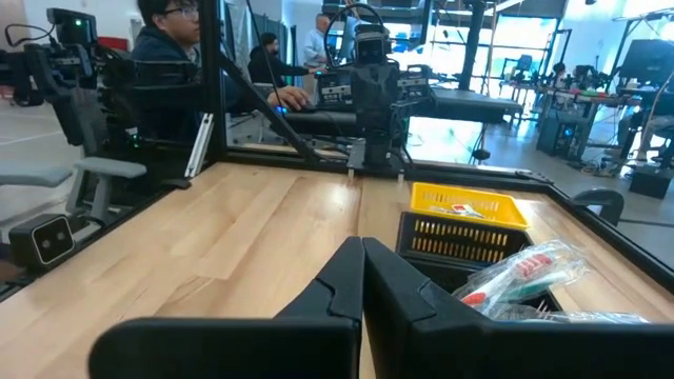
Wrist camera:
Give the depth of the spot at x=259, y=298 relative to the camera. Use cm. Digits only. 35.6
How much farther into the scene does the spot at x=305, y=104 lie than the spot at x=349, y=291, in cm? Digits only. 99.4
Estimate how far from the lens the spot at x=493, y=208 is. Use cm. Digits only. 52.9
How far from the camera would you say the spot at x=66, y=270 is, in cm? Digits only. 37.8
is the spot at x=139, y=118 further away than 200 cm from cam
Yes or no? no
